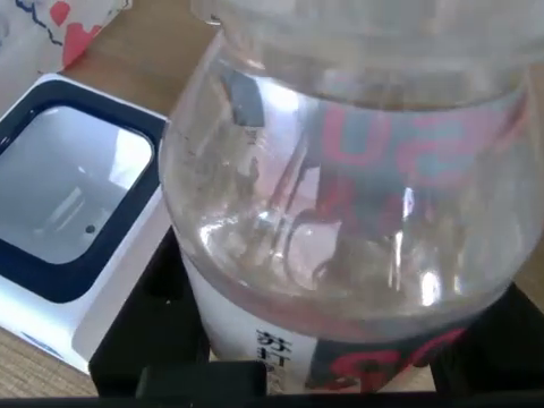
(1) quick q: the spot at (90, 196) under 100 mm from the cam? (Y/N)
Solution: N
(2) How far is the spot at (96, 120) from where the picture was taken?
Solution: 176 mm
(3) quick check: the spot at (104, 275) or the spot at (26, 368) closer to cam?
Solution: the spot at (104, 275)
